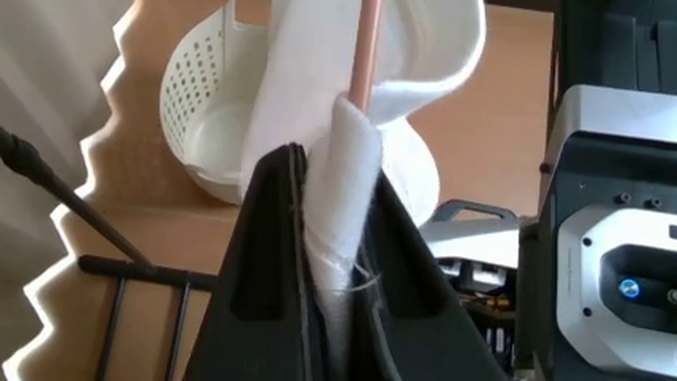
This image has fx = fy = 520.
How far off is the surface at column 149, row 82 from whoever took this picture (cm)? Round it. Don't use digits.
One hundred forty-one centimetres.
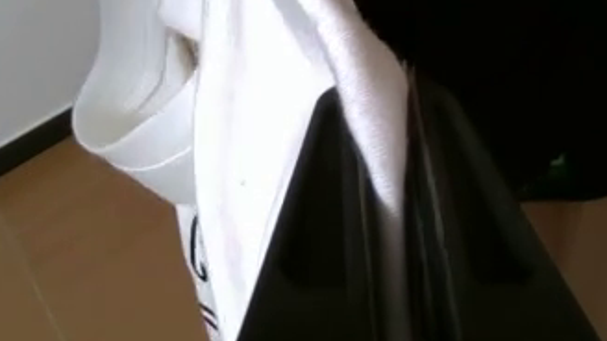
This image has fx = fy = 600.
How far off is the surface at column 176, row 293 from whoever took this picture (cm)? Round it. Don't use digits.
One hundred sixty-one centimetres.
